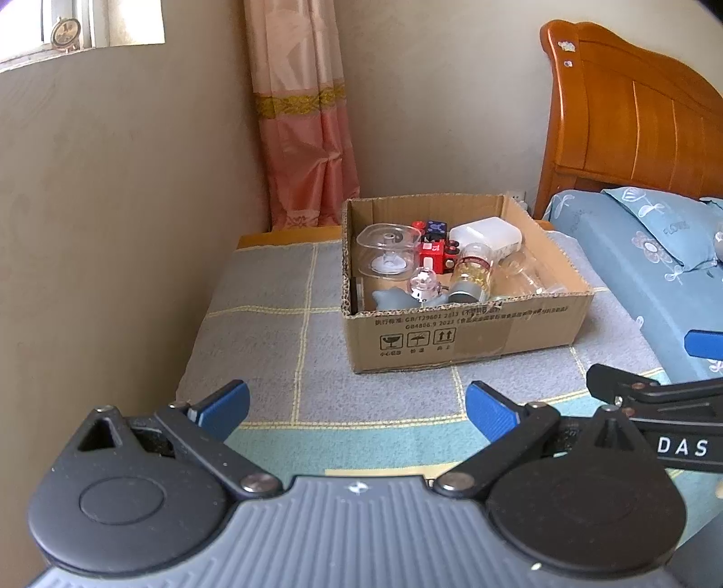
measured depth of the open cardboard box at pixel (x=469, y=337): 0.300 m
less depth (the pink curtain at pixel (x=307, y=149) vs the wall at pixel (x=113, y=204)): the wall
the white plastic container at pixel (x=485, y=233) camera depth: 0.406 m
the point at (x=391, y=205) distance from viewpoint: 0.473 m
range to the red block at pixel (x=431, y=254): 0.396 m
